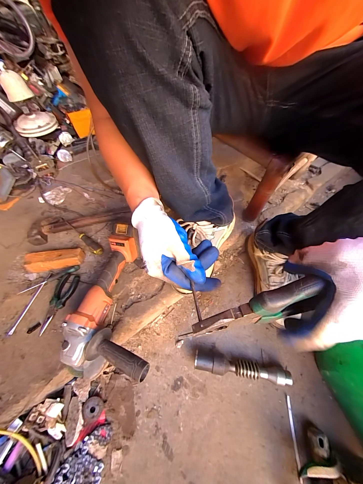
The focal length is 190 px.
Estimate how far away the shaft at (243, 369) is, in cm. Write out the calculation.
Edges: (194, 357), (293, 381)
Physical size parallel to the image plane ≈ 23.2 cm
Size in pixels = √((293 - 194)² + (381 - 357)²) = 102 px
Depth = focal length · physical size / size in pixels = 190 · 23.2 / 102 = 43.2 cm
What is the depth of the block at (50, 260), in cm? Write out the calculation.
Edges: (23, 264), (85, 257)
Physical size parallel to the image plane ≈ 18.9 cm
Size in pixels = √((85 - 23)² + (264 - 257)²) = 62 px
Depth = focal length · physical size / size in pixels = 190 · 18.9 / 62 = 57.9 cm
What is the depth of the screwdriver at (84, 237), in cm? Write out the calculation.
Edges: (65, 219), (100, 254)
Physical size parallel to the image plane ≈ 16.2 cm
Size in pixels = √((100 - 65)² + (254 - 219)²) = 49 px
Depth = focal length · physical size / size in pixels = 190 · 16.2 / 49 = 62.8 cm
